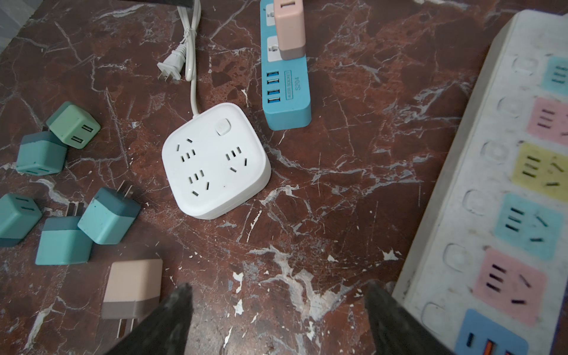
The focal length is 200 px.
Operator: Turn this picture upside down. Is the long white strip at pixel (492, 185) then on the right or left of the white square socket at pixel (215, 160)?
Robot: left
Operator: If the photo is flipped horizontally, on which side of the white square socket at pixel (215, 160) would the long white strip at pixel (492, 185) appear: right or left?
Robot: left
